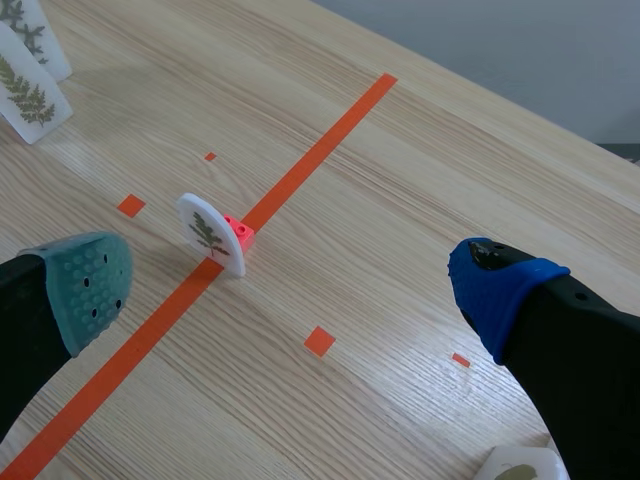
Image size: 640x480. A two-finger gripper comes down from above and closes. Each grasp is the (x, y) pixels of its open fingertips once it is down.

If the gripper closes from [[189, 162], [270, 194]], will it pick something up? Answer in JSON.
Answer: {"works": false, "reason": "misses"}

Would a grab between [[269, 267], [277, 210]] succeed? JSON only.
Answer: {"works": false, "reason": "misses"}

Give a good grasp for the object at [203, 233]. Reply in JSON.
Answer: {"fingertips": [[163, 200], [255, 255]]}

